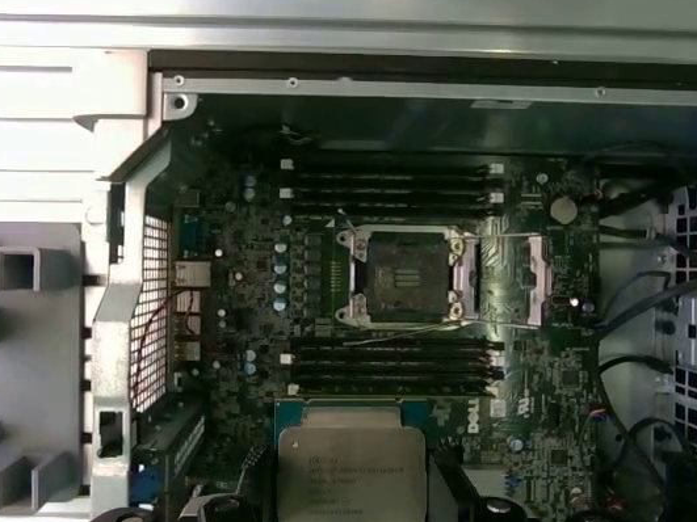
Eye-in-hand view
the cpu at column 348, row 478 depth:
15 centimeters
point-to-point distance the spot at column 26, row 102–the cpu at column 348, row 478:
38 centimeters
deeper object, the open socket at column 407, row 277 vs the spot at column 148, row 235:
The open socket at column 407, row 277
